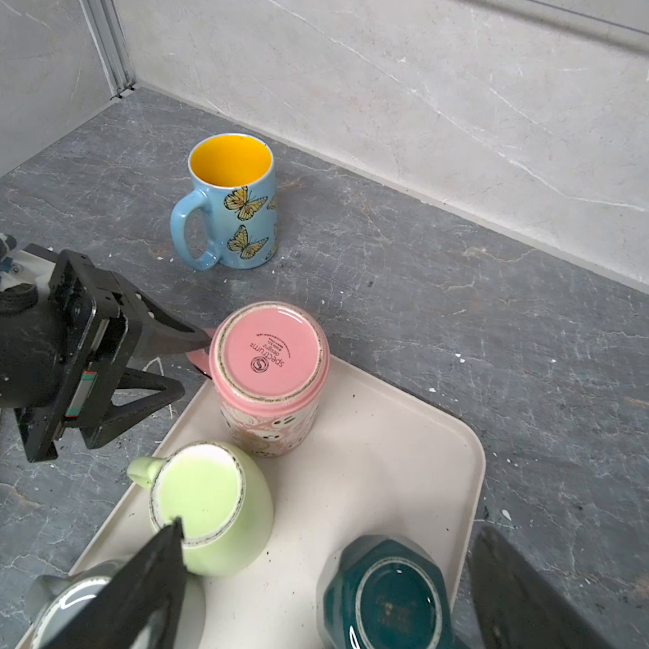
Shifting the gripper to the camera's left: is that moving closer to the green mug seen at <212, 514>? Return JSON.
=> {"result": "yes"}
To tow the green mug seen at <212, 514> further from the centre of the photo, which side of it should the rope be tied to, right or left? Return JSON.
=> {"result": "left"}
